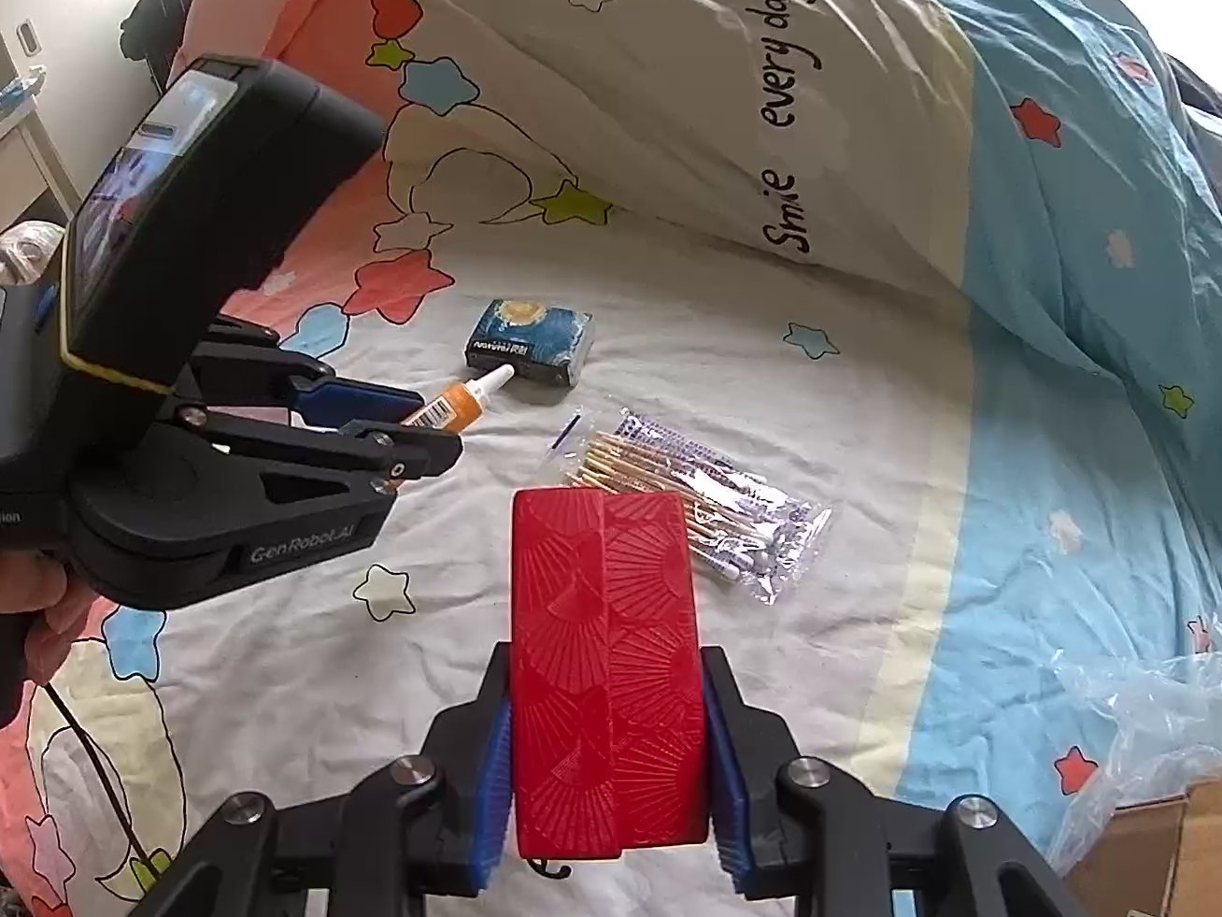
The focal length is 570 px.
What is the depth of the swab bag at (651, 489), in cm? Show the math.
Real size ≈ 14.1 cm
Opposite edges: (555, 441), (806, 567)
Size in the image = √((806 - 555)² + (567 - 441)²) = 281 px
Distance from the camera = focal length · real size / size in the image = 570 · 14.1 / 281 = 28.6 cm
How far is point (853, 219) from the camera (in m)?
0.301
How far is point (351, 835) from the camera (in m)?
0.062
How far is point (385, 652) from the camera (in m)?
0.246
